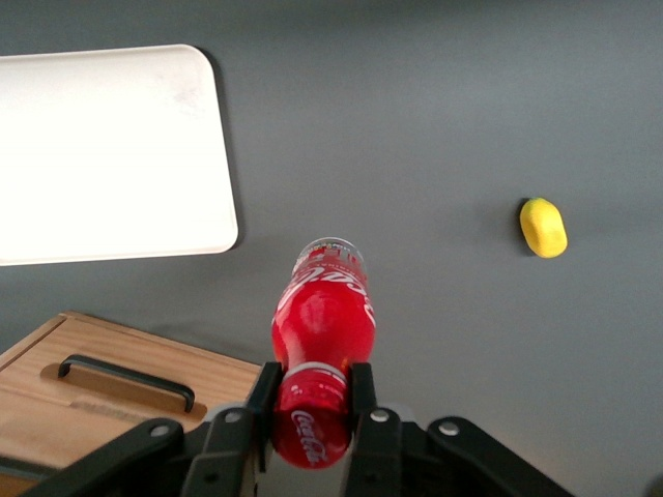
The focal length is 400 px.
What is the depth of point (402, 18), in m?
0.466
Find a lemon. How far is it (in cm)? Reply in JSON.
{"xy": [544, 228], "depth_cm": 51.1}
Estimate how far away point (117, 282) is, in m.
0.584
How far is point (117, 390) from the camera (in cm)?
49.5
